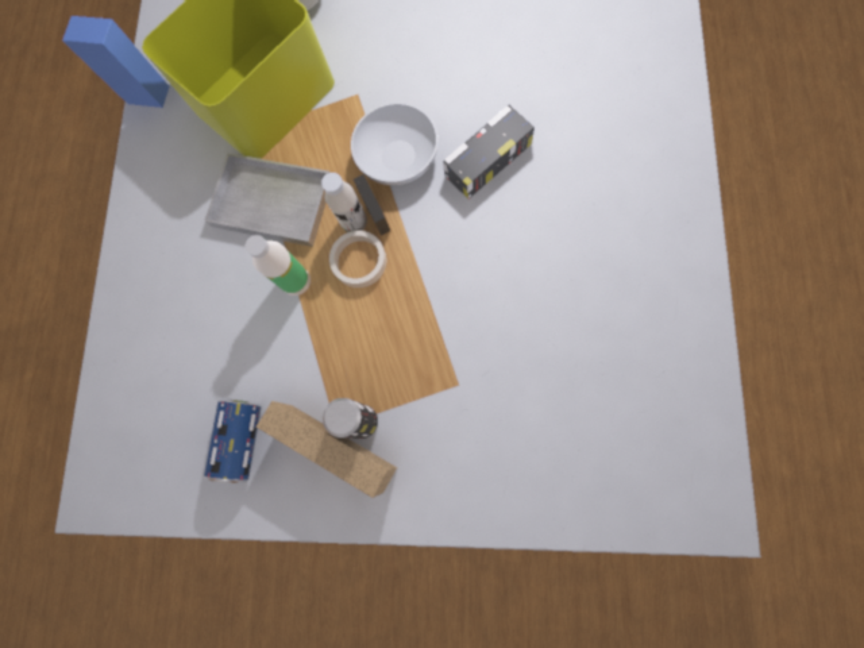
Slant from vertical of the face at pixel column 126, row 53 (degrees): 0°
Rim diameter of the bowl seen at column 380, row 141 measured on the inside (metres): 0.143 m
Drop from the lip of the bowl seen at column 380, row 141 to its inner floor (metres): 0.046 m
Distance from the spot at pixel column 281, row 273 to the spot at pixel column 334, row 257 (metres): 0.112 m
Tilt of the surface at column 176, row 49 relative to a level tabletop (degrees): 90°
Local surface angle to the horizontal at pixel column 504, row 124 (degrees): 0°
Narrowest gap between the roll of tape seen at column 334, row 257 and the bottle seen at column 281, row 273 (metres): 0.042 m
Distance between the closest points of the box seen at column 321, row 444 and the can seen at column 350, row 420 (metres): 0.007 m
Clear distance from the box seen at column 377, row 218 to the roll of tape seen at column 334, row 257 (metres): 0.012 m
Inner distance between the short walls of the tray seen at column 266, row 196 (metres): 0.185 m
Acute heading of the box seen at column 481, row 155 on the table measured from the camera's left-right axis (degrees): 42°
